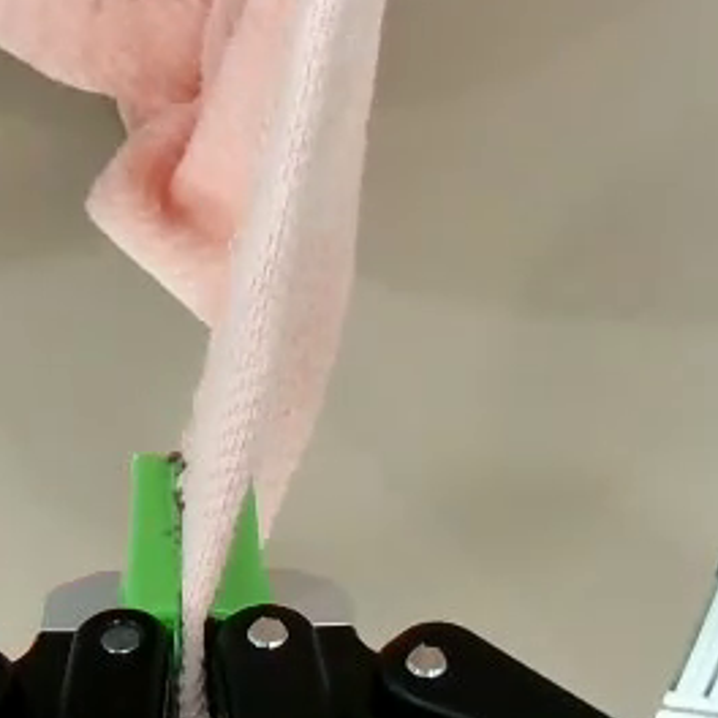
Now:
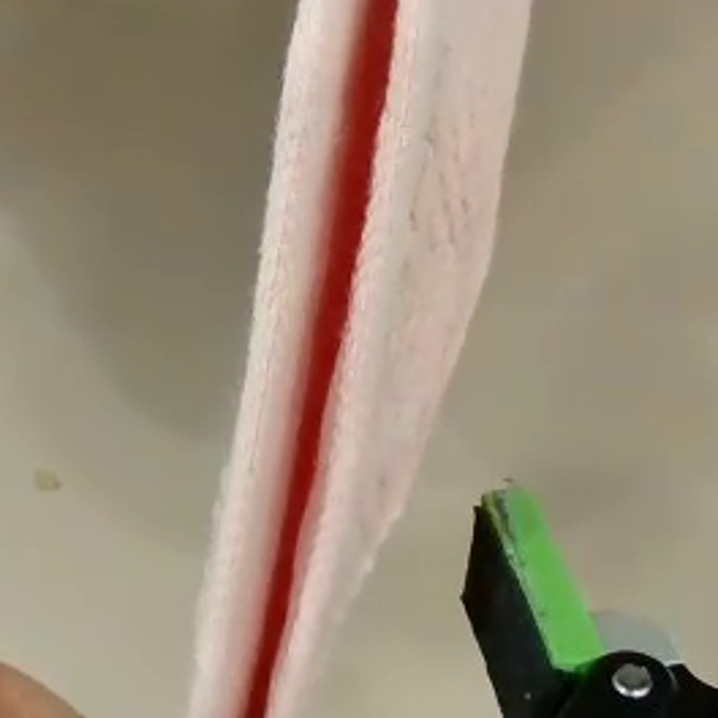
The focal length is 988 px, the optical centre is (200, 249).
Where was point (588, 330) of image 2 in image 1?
[468, 297]
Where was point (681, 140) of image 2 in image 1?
[566, 98]
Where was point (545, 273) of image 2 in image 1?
[421, 237]
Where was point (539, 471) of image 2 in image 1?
[418, 445]
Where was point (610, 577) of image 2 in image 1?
[495, 557]
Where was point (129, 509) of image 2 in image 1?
out of view
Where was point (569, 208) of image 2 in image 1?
[447, 169]
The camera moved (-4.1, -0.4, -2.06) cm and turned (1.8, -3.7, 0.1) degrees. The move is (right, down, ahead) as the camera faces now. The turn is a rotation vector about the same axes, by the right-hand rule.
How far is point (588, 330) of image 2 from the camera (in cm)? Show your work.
Match in image 1: (468, 297)
Lens distortion: too large to triangulate
Depth ≈ 51.7 cm
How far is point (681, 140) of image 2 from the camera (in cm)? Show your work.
Match in image 1: (566, 98)
Lens distortion: too large to triangulate
Depth ≈ 48.6 cm
